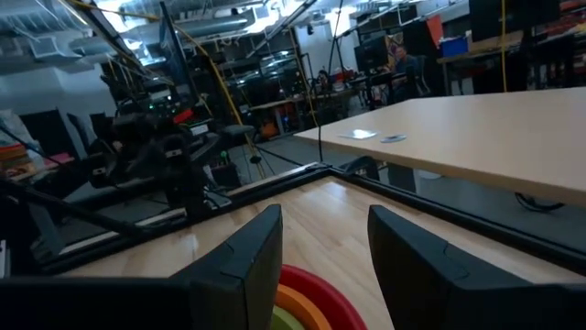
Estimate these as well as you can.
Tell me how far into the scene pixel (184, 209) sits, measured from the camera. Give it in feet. 2.6
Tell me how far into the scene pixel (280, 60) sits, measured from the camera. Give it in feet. 19.2
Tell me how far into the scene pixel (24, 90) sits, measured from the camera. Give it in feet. 14.8
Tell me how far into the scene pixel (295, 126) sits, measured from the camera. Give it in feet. 19.9
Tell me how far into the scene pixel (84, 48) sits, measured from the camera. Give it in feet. 14.9
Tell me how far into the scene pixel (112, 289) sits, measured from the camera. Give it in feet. 0.1
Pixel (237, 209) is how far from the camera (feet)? 2.4
